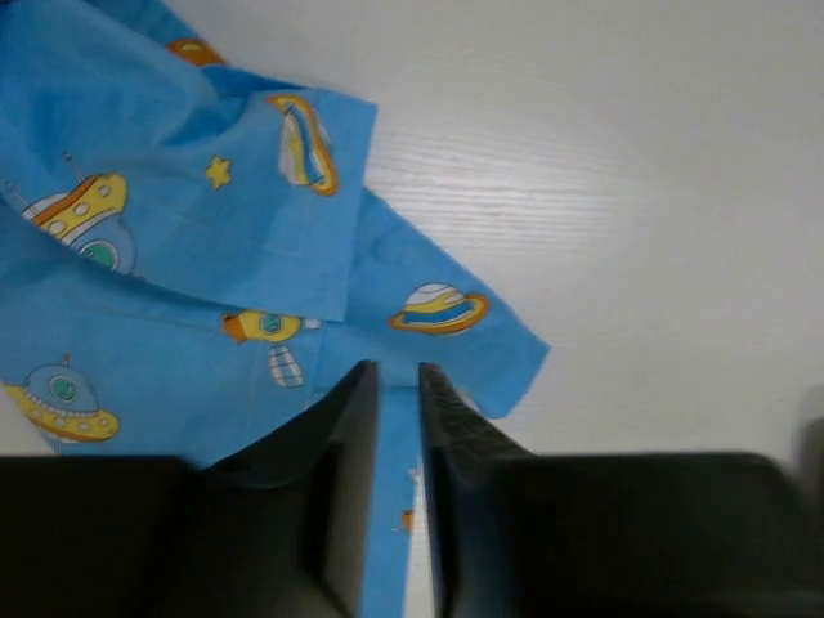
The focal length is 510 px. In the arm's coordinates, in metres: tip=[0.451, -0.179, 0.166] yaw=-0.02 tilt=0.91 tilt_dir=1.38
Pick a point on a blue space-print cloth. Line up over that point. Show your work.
Blue space-print cloth: at (178, 170)
Where the gripper would land: (351, 345)
Gap right in the image ≈ -0.088 m
Gap up in the image ≈ 0.089 m
Image right, in the arm's axes = (cos(yaw), sin(yaw)) = (cos(-0.02), sin(-0.02)) = (1.000, -0.020)
Image up, in the arm's axes = (-sin(yaw), cos(yaw)) = (0.020, 1.000)
Move = gap right × image right + gap up × image up = -0.088 × (1.000, -0.020) + 0.089 × (0.020, 1.000) = (-0.086, 0.091) m
Target = tip + move = (0.451, -0.179) + (-0.086, 0.091) = (0.365, -0.088) m
Distance to move = √((-0.086)² + 0.091²) = 0.125 m
Lined up before moving (within 0.02 m)? 0.125 ≥ 0.02, so no
